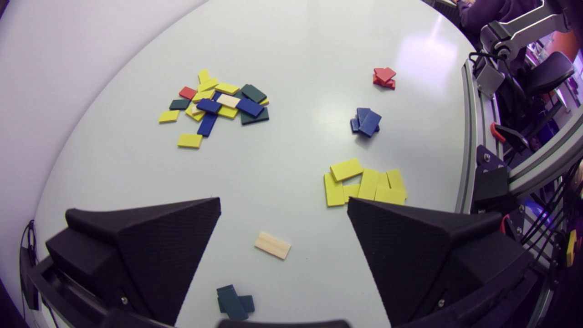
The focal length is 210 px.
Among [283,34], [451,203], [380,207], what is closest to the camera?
[380,207]

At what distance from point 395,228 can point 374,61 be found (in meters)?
0.38

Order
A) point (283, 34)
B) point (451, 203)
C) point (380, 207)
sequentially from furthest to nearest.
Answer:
1. point (283, 34)
2. point (451, 203)
3. point (380, 207)

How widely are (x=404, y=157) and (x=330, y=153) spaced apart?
11.1 cm

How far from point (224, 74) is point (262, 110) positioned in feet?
0.44

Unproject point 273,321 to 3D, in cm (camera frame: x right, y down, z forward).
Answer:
(-1.1, 20.1, 18.0)

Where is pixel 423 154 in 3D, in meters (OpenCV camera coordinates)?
(0.210, 0.008, 0.258)

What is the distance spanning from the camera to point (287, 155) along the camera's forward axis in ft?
0.92

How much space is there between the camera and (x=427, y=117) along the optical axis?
287mm

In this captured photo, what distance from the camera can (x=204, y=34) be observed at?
467mm

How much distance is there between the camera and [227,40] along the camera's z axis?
0.43 m

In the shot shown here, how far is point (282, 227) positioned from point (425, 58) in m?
0.46

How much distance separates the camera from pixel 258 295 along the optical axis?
0.647 ft

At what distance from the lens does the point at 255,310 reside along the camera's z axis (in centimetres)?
18.8

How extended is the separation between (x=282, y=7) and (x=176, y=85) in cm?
37.8

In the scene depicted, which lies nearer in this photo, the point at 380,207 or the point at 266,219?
the point at 380,207

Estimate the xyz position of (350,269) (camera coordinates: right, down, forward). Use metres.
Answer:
(0.079, 0.140, 0.202)

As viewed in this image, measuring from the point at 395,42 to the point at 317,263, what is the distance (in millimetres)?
480

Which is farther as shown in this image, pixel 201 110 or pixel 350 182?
pixel 201 110

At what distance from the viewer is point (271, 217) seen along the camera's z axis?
0.24 meters

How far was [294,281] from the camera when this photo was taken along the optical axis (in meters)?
0.20

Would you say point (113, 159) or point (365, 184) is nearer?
point (365, 184)

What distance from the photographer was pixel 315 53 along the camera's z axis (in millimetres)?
377
